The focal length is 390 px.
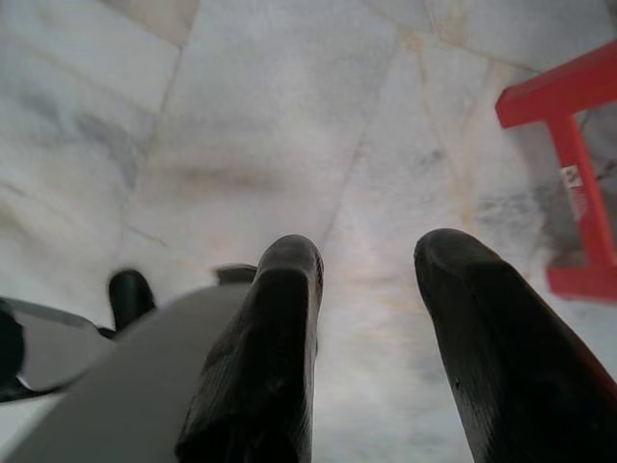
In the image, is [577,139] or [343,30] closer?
[577,139]

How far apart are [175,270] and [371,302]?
0.313m

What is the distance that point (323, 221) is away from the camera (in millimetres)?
616

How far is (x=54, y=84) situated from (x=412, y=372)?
2.377ft

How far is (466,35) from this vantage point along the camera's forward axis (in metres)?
0.601

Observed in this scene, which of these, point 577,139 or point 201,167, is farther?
point 201,167

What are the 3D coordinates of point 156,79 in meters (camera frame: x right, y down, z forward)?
(-0.240, -0.231, 0.615)

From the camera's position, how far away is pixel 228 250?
62.1 cm

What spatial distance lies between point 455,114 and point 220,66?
0.371 metres

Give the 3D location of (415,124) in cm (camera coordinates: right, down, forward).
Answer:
(16.2, -15.7, 60.6)

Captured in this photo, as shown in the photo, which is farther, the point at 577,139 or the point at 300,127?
the point at 300,127

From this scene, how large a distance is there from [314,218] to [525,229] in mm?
327

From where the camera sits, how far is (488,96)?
60.2cm

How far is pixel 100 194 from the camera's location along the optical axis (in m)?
0.626

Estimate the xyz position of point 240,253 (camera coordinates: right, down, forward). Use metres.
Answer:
(-0.109, 0.041, 0.620)

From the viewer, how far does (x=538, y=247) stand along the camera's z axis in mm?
609

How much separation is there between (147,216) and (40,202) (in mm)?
175

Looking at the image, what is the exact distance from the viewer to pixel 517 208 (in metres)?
0.607

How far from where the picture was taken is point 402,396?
2.041 feet

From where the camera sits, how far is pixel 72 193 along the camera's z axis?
2.058 feet

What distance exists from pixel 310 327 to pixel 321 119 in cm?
57.4
